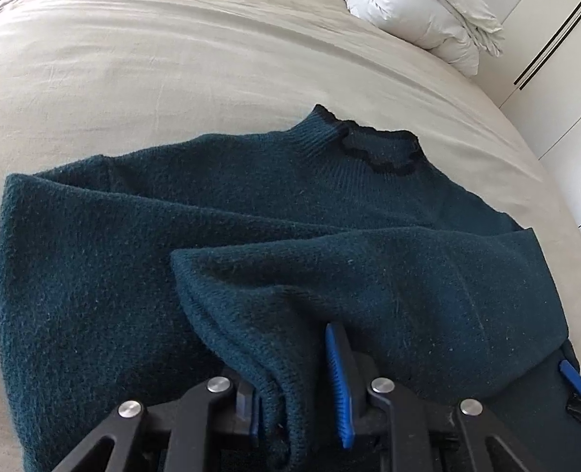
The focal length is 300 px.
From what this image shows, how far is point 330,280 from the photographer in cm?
13.1

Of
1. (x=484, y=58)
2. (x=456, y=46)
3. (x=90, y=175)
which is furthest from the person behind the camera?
(x=484, y=58)

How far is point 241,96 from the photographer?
0.715 ft

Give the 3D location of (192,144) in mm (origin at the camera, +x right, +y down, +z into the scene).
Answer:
(-53, -50, 149)

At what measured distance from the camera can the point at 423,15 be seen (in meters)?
0.73

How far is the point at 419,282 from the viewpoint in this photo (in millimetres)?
156

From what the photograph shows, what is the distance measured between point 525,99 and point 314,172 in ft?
6.25

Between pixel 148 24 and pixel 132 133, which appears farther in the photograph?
pixel 148 24

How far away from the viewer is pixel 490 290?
17.8 cm

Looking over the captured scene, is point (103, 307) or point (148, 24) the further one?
point (148, 24)

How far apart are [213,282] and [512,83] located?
2.07m

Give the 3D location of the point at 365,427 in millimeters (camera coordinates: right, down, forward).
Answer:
(19, 50, 64)

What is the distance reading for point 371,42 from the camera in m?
0.59

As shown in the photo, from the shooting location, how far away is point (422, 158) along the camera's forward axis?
0.24 m

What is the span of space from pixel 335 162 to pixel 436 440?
0.552 feet

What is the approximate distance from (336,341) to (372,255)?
6.0 cm

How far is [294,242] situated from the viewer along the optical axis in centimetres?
13.4

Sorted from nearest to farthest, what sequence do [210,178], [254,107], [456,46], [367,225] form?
[210,178] < [367,225] < [254,107] < [456,46]

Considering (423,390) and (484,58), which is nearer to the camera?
(423,390)

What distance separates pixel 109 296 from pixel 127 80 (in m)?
0.18

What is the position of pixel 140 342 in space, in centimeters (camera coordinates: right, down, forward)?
(-5.3, 3.7, 8.9)

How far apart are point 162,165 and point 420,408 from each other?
0.483 ft

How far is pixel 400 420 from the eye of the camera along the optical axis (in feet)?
0.20
